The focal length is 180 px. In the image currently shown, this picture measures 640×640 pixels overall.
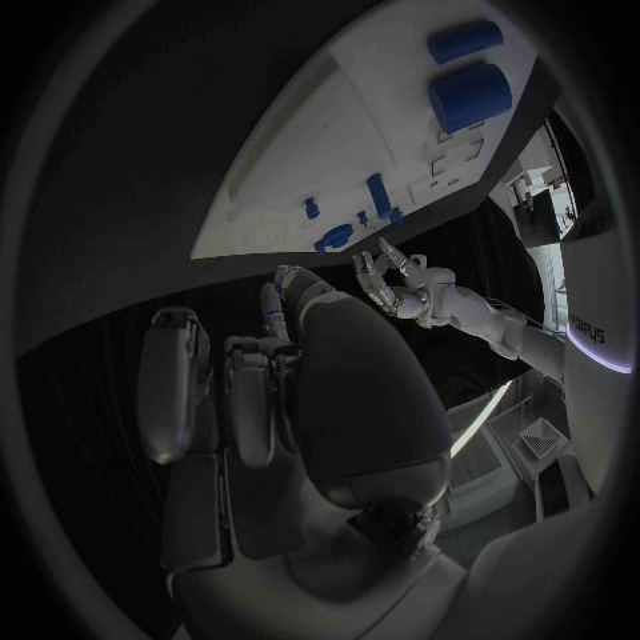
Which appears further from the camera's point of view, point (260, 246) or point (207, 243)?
point (260, 246)

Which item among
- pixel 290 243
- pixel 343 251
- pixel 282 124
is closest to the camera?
pixel 282 124

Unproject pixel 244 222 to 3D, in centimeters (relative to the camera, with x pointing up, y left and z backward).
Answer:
(8.2, 7.4, -17.2)

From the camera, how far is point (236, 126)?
0.080 metres

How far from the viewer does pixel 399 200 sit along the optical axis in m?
0.262

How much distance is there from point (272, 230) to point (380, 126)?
15.7 centimetres

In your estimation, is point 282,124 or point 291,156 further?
point 291,156

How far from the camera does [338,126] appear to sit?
8.7 centimetres

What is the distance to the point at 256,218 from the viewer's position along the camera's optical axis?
175 millimetres

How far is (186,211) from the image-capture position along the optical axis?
120 millimetres

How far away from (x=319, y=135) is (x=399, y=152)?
4.39 inches

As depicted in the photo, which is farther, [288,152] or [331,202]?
[331,202]

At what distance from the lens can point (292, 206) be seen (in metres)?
0.157

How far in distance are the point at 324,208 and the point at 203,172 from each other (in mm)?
149

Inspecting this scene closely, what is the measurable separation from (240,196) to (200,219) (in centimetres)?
6.0

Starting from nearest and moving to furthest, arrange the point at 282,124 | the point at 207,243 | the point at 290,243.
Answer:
the point at 282,124, the point at 207,243, the point at 290,243

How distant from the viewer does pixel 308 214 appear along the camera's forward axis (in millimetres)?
161

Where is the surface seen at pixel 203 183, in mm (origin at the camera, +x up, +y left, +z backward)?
(83, 85, -106)

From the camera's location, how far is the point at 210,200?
126mm

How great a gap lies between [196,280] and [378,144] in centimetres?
27.6

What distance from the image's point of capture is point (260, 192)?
0.119 m

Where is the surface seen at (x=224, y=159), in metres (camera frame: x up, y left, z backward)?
(0.090, 0.064, -0.098)

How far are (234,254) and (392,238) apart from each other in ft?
1.627
